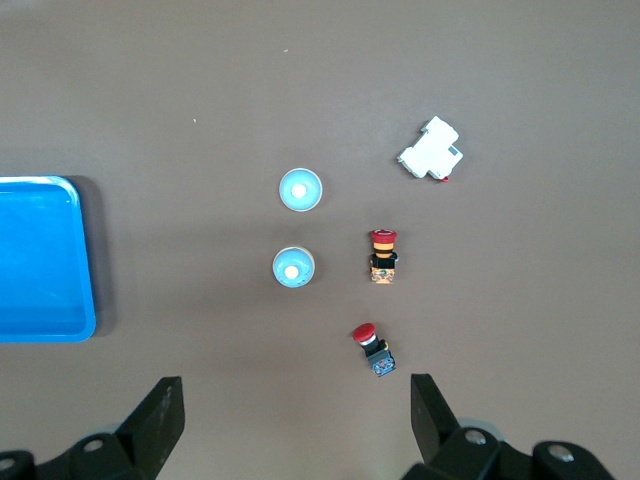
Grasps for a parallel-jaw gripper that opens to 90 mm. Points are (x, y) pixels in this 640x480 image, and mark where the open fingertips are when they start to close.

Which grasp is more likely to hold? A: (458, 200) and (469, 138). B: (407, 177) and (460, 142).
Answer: B

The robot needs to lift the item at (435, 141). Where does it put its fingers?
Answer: [[410, 135], [453, 173]]

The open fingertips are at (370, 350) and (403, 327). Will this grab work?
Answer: No

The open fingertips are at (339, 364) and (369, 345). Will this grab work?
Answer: No

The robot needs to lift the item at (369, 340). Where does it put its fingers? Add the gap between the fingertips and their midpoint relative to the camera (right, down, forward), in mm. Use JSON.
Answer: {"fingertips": [[360, 355], [391, 337]], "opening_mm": 58, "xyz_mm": [84, 166, 612]}

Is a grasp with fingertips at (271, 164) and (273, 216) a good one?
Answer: No

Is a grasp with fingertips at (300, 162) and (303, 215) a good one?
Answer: Yes

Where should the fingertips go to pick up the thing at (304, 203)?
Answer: [[290, 164], [312, 214]]

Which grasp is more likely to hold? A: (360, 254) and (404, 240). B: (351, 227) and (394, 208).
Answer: A

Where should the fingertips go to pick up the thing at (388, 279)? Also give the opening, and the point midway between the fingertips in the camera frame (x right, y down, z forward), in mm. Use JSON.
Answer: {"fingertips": [[364, 255], [403, 254]], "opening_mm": 57, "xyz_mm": [93, 21, 585]}

